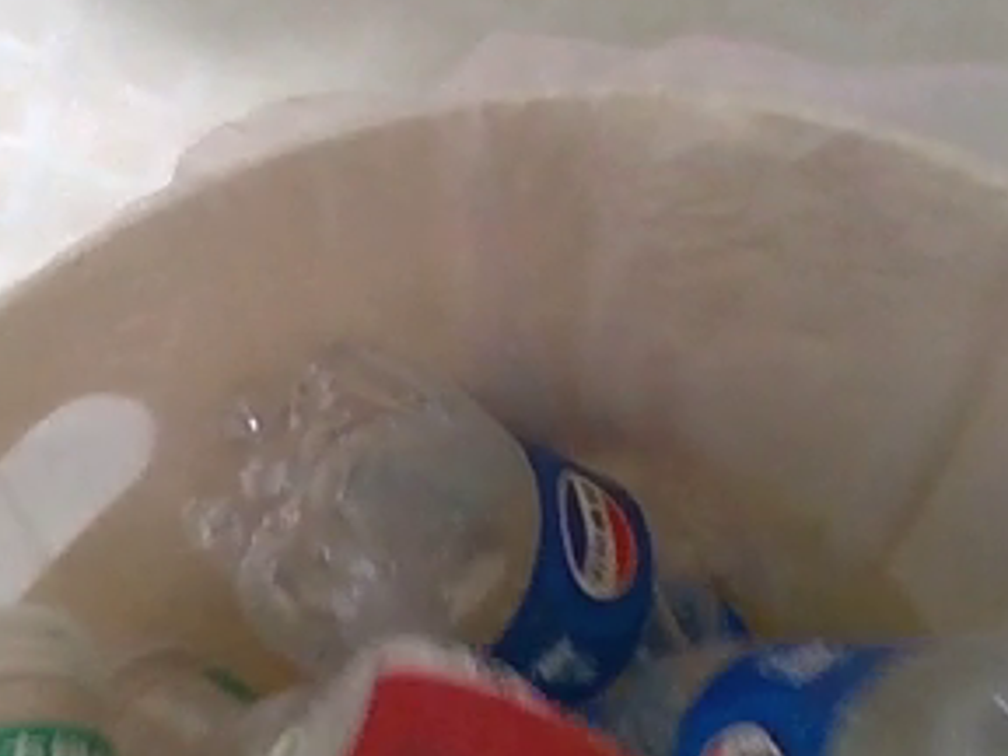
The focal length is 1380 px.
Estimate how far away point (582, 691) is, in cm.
27.9
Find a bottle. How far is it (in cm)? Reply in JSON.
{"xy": [379, 512], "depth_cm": 25.5}
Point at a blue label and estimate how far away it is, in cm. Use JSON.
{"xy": [575, 631], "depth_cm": 27.5}
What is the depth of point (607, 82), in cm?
22.4
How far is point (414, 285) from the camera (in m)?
0.27
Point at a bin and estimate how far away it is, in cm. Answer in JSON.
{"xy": [785, 281], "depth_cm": 23.8}
